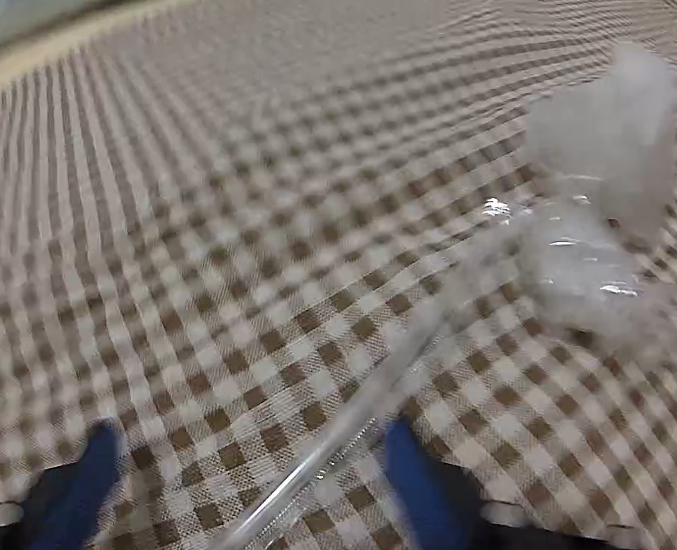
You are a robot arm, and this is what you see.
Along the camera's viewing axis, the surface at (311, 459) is 11.4 cm out.
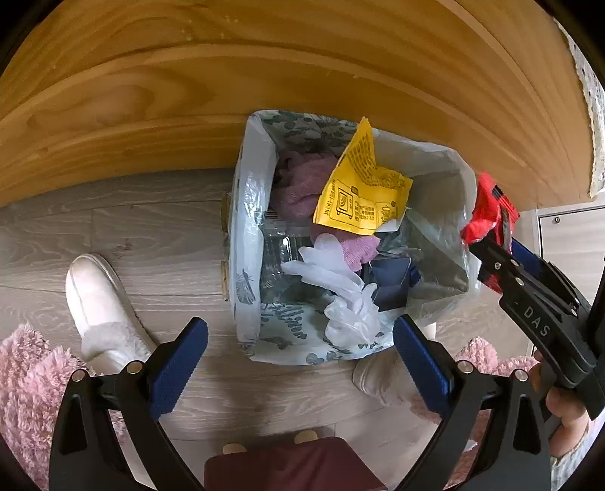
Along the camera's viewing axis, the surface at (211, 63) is 9.6 cm out.
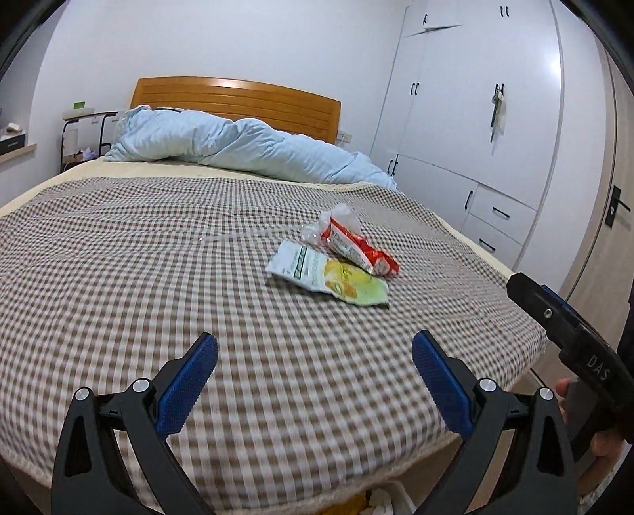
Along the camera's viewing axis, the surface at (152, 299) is 20.2 cm out.
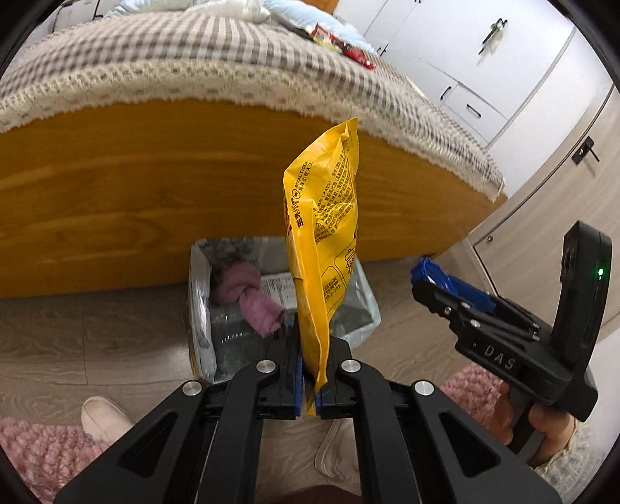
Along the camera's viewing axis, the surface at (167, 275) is 35.5 cm out.
